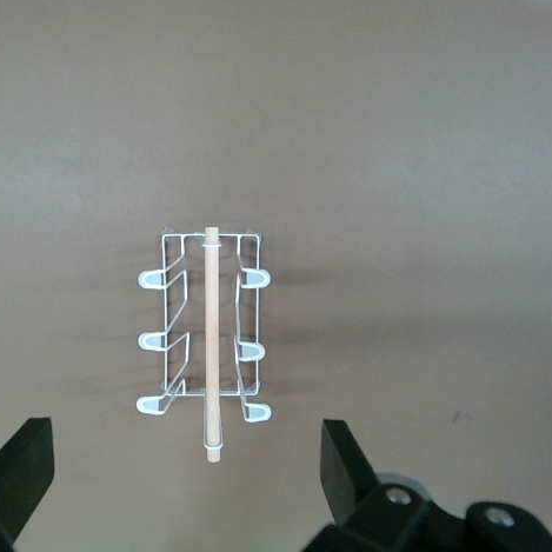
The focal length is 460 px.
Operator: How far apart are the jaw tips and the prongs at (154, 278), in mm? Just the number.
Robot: 326
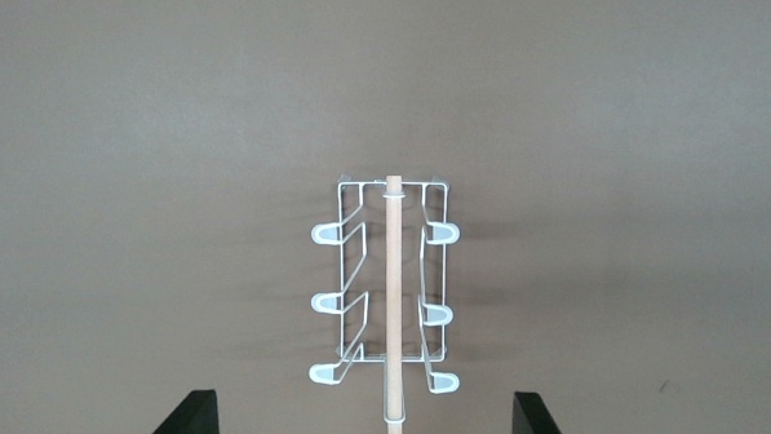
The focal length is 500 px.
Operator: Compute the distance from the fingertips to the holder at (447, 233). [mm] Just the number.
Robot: 356
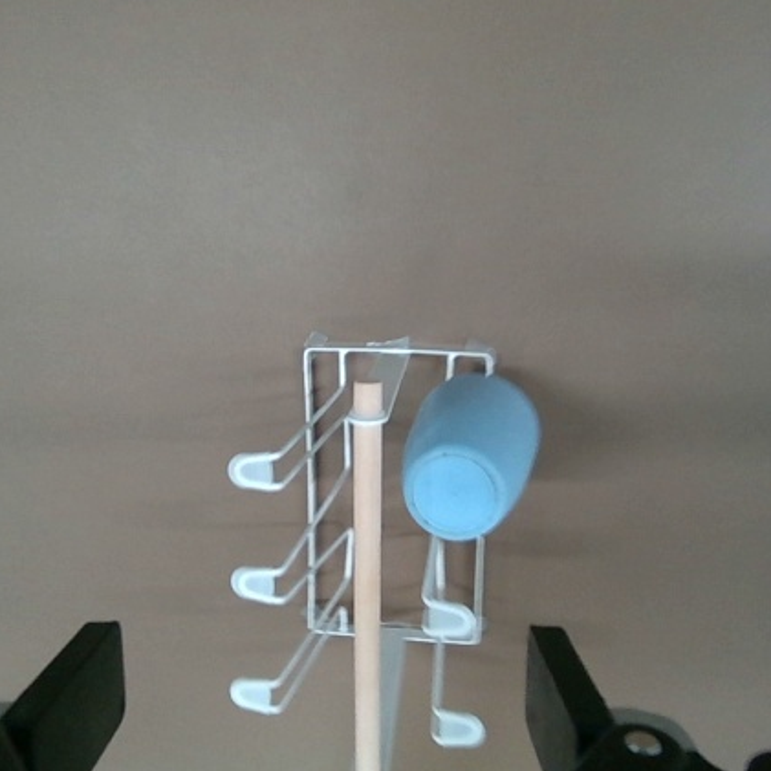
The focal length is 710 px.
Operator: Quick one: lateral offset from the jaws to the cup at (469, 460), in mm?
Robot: 60 right
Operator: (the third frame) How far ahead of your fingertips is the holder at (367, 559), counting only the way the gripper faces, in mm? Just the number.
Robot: 191
